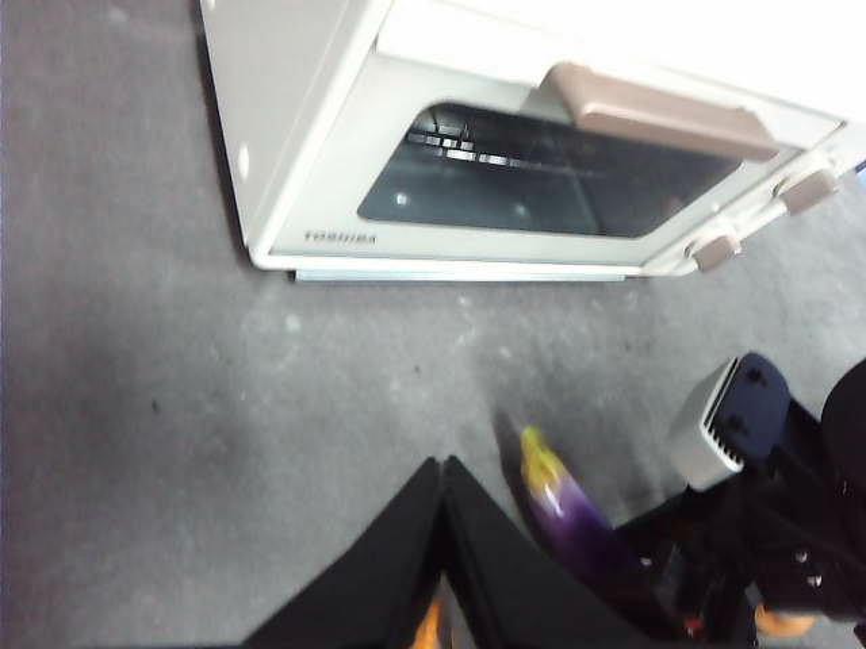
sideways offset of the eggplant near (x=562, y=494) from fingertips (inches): right by 2.5
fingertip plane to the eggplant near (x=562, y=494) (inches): 6.8
